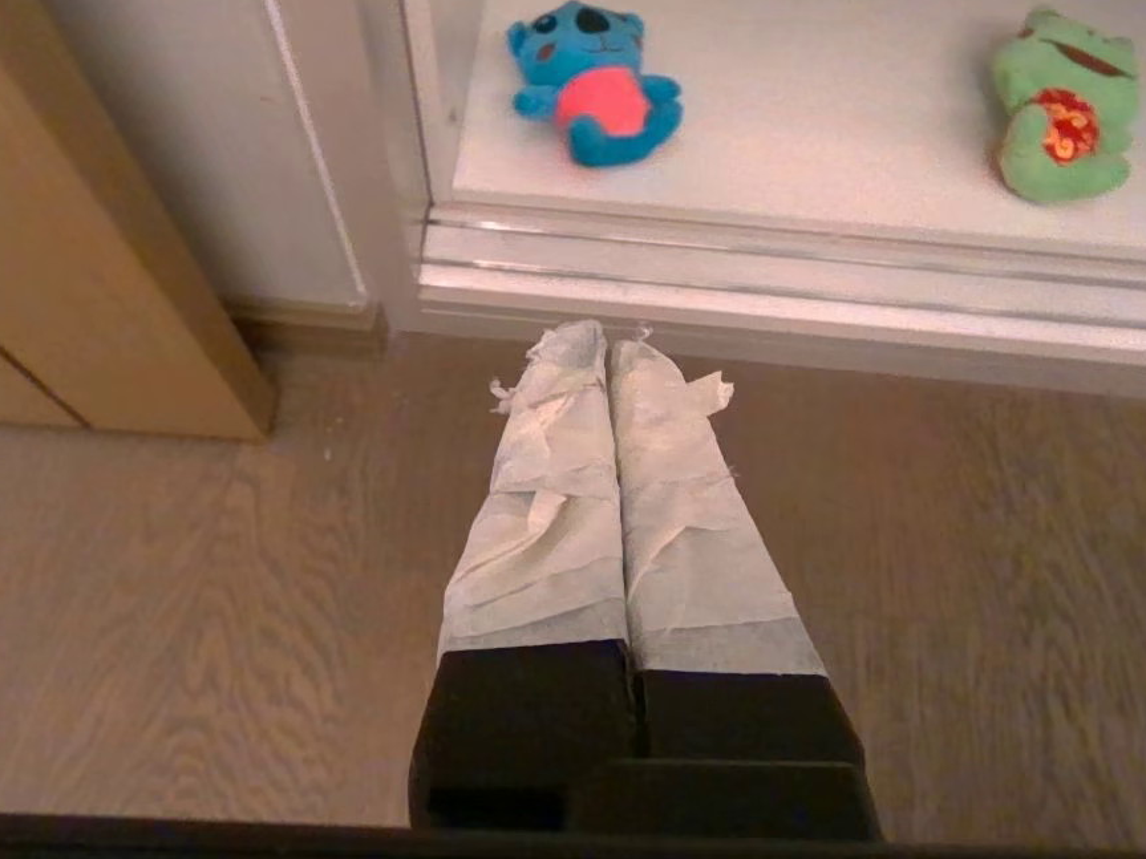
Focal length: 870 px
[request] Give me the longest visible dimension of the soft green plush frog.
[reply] 17.0 cm
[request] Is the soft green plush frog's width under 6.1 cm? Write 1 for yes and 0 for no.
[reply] 0
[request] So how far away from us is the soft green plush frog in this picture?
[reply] 76.1 cm
